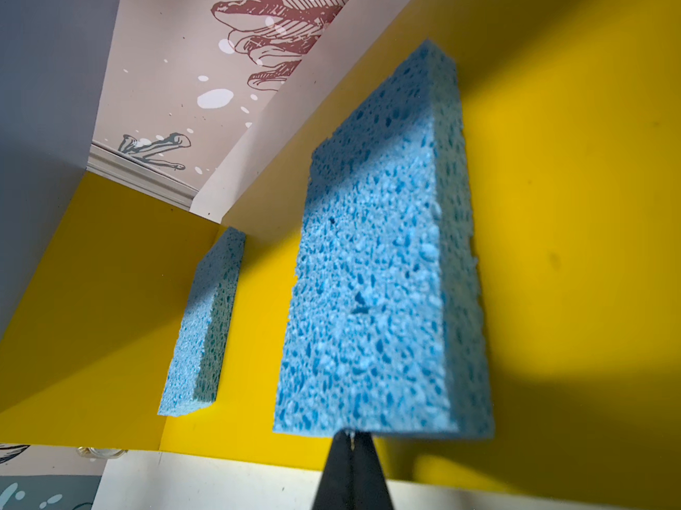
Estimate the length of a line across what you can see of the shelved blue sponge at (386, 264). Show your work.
Real size ≈ 11.3 cm
Edge pixels: (384, 435), (390, 75)
Apparent size = √((390 − 384)² + (435 − 75)²) = 360 px
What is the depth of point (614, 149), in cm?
7.7
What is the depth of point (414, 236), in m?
0.093
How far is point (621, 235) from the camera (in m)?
0.071
